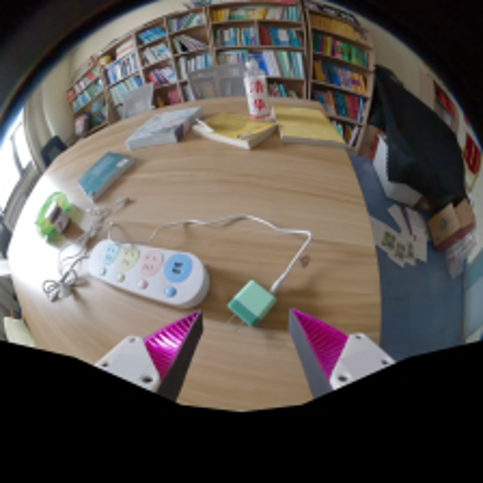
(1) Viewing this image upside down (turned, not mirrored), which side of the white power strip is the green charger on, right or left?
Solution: left
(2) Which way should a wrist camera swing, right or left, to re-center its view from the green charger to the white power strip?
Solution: left
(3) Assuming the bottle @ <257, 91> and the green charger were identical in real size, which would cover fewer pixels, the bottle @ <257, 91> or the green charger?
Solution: the bottle
